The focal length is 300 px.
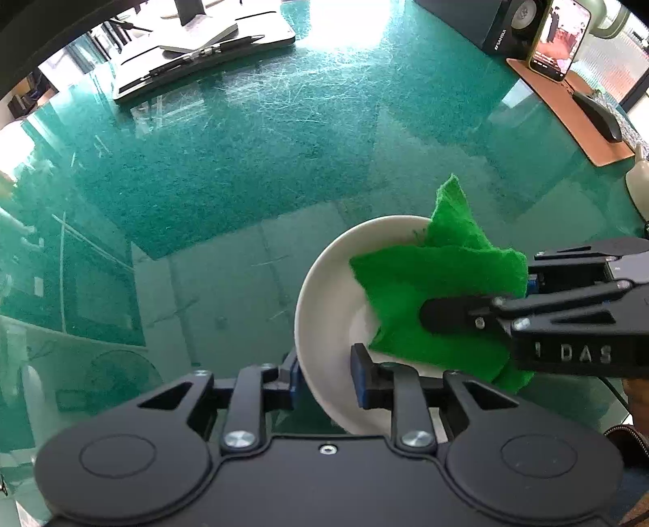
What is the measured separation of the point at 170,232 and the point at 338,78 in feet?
0.708

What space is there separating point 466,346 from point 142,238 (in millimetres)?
229

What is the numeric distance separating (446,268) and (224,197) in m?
0.160

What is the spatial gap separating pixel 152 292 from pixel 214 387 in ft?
0.429

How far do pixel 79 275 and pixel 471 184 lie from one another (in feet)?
1.097

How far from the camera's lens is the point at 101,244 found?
19.3 centimetres

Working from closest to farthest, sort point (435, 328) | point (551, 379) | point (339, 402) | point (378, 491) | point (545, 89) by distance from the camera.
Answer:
1. point (378, 491)
2. point (339, 402)
3. point (435, 328)
4. point (551, 379)
5. point (545, 89)

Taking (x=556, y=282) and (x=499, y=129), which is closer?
(x=556, y=282)

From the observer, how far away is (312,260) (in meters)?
0.196

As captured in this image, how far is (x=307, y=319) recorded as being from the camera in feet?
0.432

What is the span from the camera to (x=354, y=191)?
0.213m

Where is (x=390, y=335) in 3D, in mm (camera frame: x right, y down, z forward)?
(31, 29, 150)

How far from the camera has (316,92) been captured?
246mm

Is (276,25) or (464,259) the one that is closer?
(464,259)

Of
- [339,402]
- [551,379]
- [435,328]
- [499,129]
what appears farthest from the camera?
[499,129]

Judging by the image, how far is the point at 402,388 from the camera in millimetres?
85

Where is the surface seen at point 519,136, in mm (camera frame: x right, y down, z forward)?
(204, -152, 248)

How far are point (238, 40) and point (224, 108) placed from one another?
0.109 m

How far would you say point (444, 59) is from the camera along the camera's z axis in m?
0.282

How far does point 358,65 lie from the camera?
26.4 centimetres

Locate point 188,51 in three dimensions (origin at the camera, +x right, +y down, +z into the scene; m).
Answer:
(-0.163, -0.263, 0.244)

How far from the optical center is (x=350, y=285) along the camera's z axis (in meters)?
0.147
